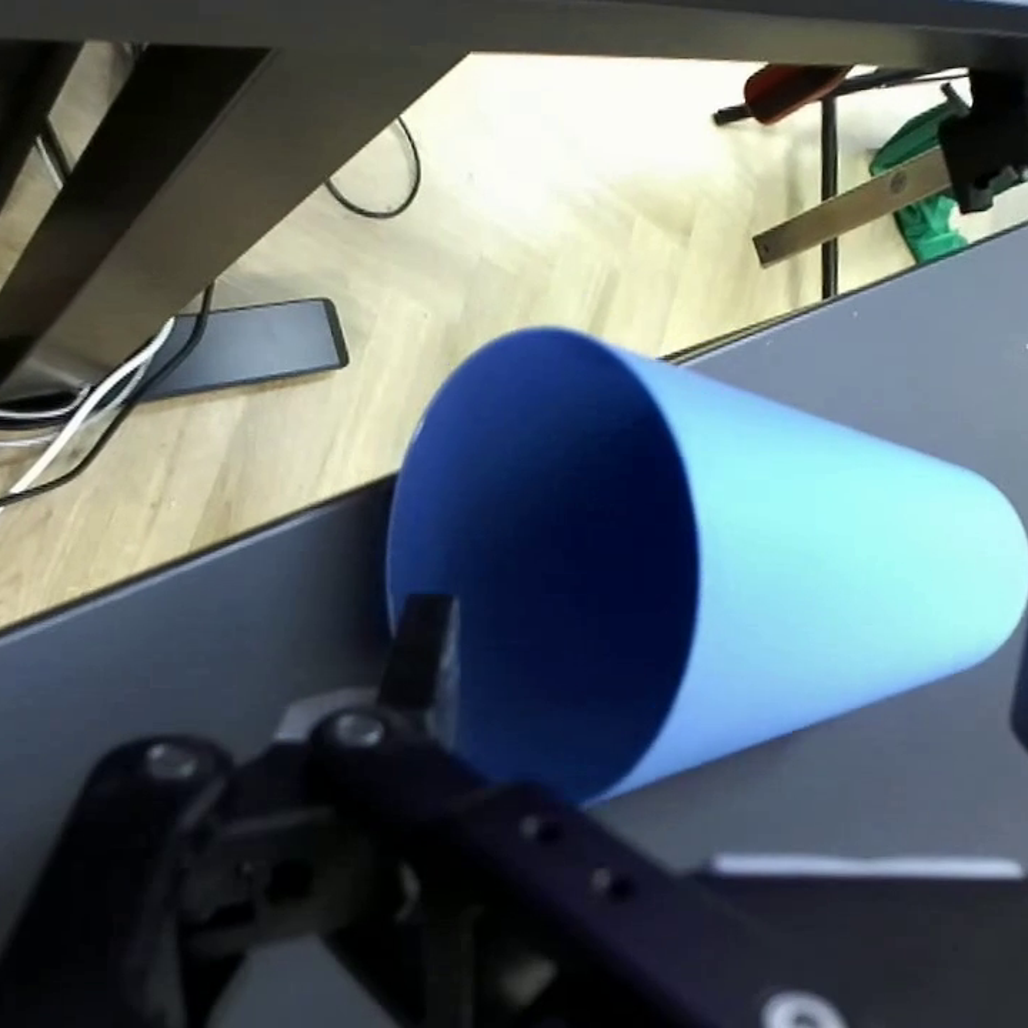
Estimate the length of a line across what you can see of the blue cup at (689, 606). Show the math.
Physical size ≈ 12.3 cm
Opposite edges: (393, 508), (920, 683)
Size in pixels = sqrt((920 - 393)^2 + (683 - 508)^2) = 555 px
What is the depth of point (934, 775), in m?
0.34
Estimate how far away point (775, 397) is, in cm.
31.3
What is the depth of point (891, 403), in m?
0.34
